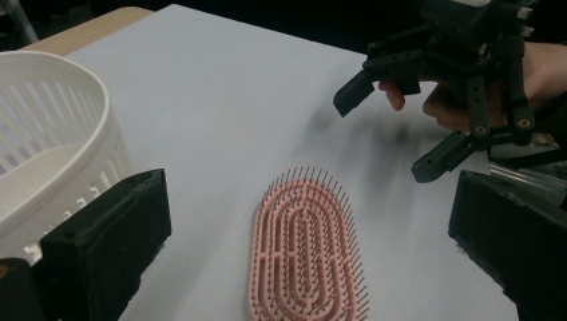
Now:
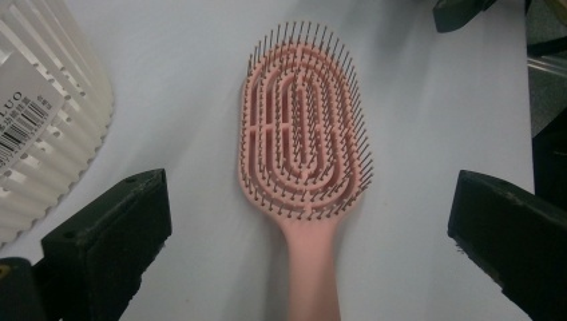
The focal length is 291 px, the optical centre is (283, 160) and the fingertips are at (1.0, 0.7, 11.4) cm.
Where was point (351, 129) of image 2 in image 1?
[348, 259]
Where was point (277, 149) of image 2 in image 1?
[284, 277]
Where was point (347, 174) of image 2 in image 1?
[346, 305]
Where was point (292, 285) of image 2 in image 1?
out of view
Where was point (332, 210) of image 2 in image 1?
out of view
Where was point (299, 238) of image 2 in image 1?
out of view
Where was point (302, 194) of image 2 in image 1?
out of view
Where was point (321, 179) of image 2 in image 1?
[323, 310]
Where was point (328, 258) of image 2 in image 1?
out of view
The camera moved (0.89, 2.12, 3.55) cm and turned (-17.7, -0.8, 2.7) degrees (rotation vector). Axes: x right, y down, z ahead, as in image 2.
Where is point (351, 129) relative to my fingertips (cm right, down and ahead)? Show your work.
Same point in image 1: (348, 259)
Lens distortion: small
With the camera's turn undone = (348, 259) rotated by (17.7, 0.8, -2.7) degrees = (351, 163)
Shift in y = 163 - 129 = 34 px
Pixels from centre = 163 - 160 = 3 px
Depth = (focal length * move down - pixels from centre * move ahead) / shift = (291 * 2.12 - 3 * 3.55) / 34 = (616.92 - 10.65) / 34 = 606.27 / 34 = 17.8 cm
Right of the camera = (x - centre x) * depth / focal length = (351 - 283) * 17.8 / 291 = 4.2 cm
Down from the camera = (y - centre y) * depth / focal length = (129 - 160) * 17.8 / 291 = -1.9 cm
Offset = (right, down, depth) - fingertips = (4.2, -1.9, 17.8) - (1.0, 0.7, 11.4) = (3.2, -2.6, 6.4) cm
Would the fingertips close on that exact spot? no
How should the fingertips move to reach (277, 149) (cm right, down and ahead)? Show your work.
Same point in image 1: (284, 277)
Lens distortion: small
With the camera's turn undone = (284, 277) rotated by (17.7, 0.8, -2.7) degrees = (291, 181)
Shift in y = 181 - 149 = 32 px
Pixels from centre = 181 - 160 = 21 px
Depth = (focal length * move down - pixels from centre * move ahead) / shift = (291 * 2.12 - 21 * 3.55) / 32 = (616.92 - 74.55) / 32 = 542.37 / 32 = 16.9 cm
Right of the camera = (x - centre x) * depth / focal length = (277 - 283) * 16.9 / 291 = -0.3 cm
Down from the camera = (y - centre y) * depth / focal length = (149 - 160) * 16.9 / 291 = -0.6 cm
Offset = (right, down, depth) - fingertips = (-0.3, -0.6, 16.9) - (1.0, 0.7, 11.4) = (-1.3, -1.3, 5.5) cm
Would the fingertips close on that exact spot? no
